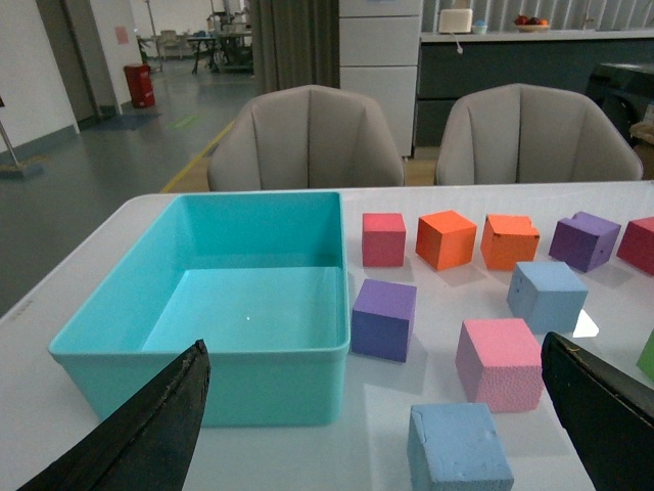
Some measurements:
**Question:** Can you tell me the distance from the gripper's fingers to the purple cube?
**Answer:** 31.2 cm

